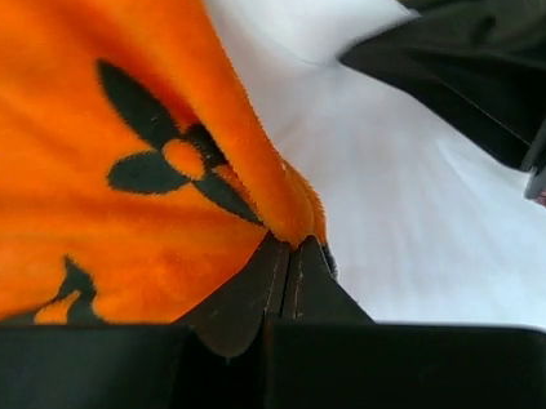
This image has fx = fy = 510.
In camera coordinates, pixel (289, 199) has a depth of 5.5 inches.
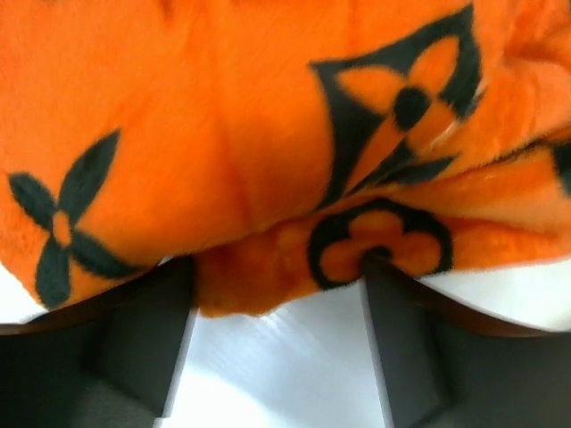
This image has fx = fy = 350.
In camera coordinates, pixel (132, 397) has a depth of 3.5 inches.
